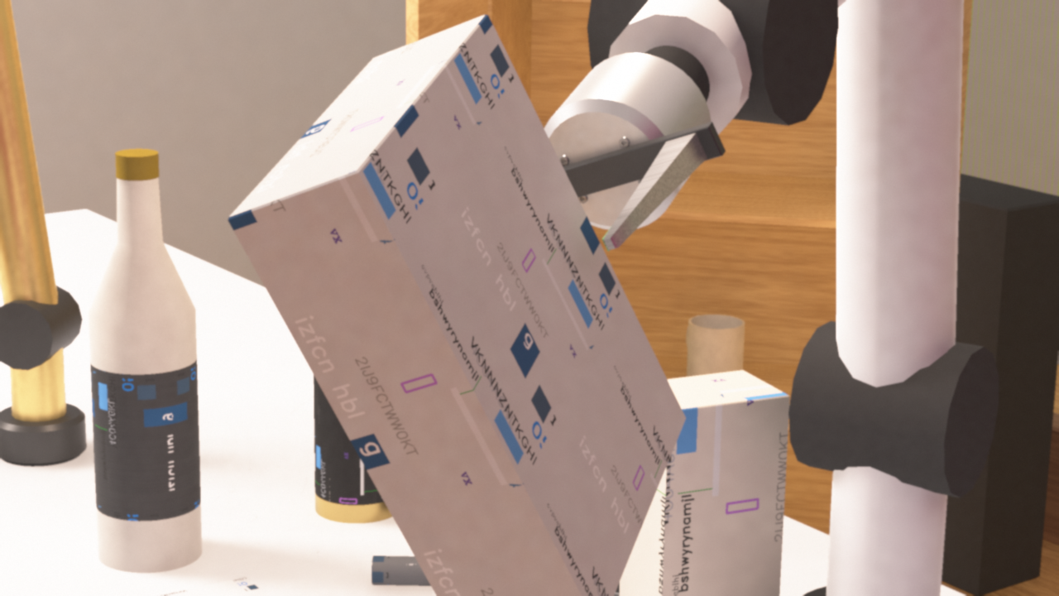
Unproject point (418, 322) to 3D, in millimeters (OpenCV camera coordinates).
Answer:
(-42, 9, 787)

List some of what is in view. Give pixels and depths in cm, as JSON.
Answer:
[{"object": "box", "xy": [467, 323], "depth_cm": 80.5}]

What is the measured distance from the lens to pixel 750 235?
2.882 m

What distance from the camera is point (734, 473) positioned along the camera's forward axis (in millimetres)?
1388

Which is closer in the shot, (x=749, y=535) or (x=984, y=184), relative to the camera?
(x=749, y=535)

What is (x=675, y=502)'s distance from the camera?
1.374 meters

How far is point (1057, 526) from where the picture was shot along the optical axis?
373.5cm

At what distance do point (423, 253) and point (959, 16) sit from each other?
54.8cm

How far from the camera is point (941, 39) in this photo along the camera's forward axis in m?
1.220

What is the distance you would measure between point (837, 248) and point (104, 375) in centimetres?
53.1

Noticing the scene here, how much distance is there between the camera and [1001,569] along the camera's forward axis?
3530 mm

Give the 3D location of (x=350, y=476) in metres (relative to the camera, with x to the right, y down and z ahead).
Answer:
(-0.137, 0.136, 1.608)

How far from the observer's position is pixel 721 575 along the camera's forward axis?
1404mm

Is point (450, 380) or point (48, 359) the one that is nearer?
point (450, 380)

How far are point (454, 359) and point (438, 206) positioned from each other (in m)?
0.063

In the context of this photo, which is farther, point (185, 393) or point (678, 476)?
point (185, 393)

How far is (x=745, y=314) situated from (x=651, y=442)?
6.562 feet

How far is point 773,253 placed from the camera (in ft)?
9.456
